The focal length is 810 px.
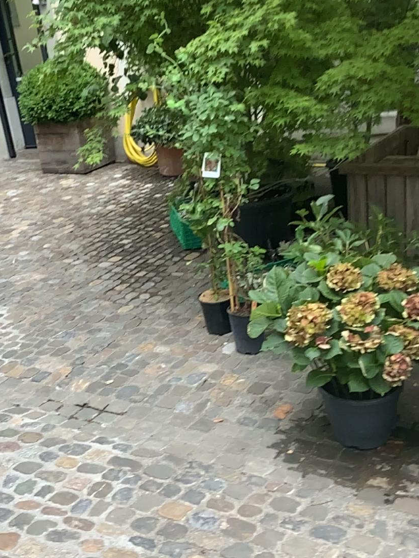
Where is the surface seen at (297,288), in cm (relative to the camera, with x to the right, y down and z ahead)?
(32, 3, 298)

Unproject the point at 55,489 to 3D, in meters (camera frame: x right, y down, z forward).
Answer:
(-0.56, 0.77, 2.92)

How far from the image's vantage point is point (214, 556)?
2.46 metres

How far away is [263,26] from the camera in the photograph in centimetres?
371

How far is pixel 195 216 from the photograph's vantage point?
410 cm

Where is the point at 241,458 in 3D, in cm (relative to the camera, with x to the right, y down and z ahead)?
(12, 67, 302)

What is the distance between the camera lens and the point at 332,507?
268cm

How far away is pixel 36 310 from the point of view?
4735mm

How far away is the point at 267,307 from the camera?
2.90 m

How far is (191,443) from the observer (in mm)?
3161

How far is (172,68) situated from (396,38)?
3.49 feet

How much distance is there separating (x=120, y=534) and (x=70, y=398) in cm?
112

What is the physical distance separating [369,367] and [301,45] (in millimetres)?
1669

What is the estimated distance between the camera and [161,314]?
449 centimetres

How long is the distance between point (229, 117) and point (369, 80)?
657 millimetres

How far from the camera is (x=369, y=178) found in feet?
13.9
